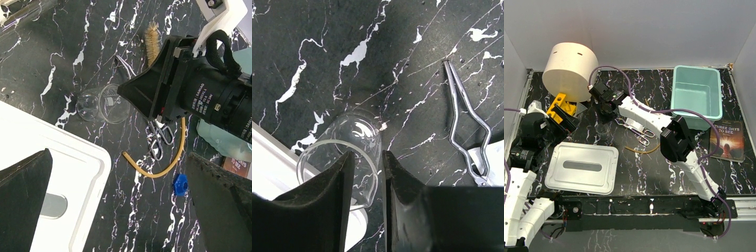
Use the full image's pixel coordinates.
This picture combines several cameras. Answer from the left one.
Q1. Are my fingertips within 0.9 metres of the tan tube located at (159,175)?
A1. yes

